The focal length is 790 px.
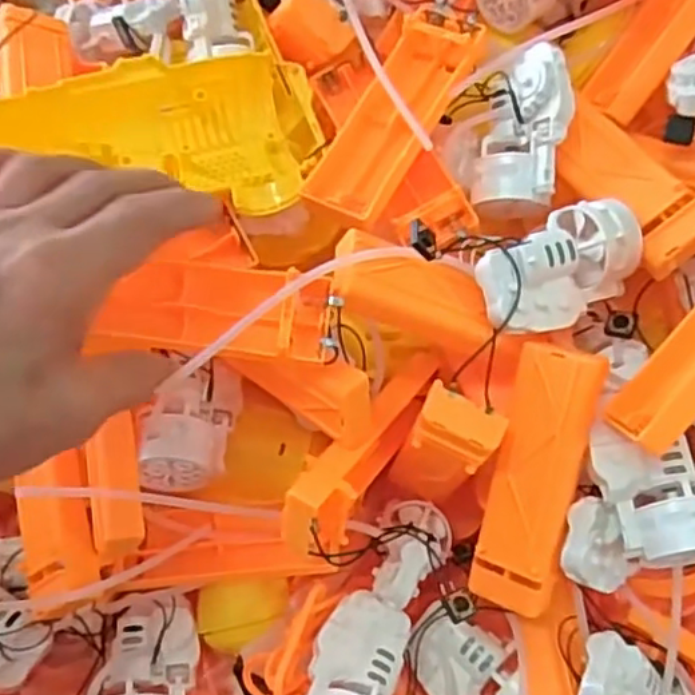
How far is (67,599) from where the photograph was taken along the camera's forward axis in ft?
1.042

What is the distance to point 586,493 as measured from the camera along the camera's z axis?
322mm

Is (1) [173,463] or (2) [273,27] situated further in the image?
(2) [273,27]

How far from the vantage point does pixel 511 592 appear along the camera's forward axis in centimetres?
32.2

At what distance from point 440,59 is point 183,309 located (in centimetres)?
16.8

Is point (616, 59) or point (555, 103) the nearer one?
point (555, 103)

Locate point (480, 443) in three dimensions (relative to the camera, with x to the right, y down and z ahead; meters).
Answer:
(0.051, 0.037, 0.303)

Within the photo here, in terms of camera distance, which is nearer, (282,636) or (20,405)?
(20,405)

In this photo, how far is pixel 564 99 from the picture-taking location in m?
0.338

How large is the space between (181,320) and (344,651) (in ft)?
0.514

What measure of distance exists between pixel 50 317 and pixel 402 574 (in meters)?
0.186

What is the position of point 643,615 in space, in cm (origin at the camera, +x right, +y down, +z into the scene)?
(13.1, 11.8, 34.2)

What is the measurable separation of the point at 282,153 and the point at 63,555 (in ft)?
0.665

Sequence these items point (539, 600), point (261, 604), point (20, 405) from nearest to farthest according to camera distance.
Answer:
1. point (20, 405)
2. point (539, 600)
3. point (261, 604)

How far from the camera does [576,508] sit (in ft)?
1.034

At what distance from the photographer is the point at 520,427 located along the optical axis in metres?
0.315

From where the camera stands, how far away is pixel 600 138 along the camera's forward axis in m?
0.350

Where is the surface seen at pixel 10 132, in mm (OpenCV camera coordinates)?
(-135, -85, 323)

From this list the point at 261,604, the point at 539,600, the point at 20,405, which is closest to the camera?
the point at 20,405

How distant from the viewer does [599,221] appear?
12.60 inches

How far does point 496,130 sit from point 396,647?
0.757 feet

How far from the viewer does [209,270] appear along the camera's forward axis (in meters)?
0.309

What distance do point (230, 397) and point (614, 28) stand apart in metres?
0.251
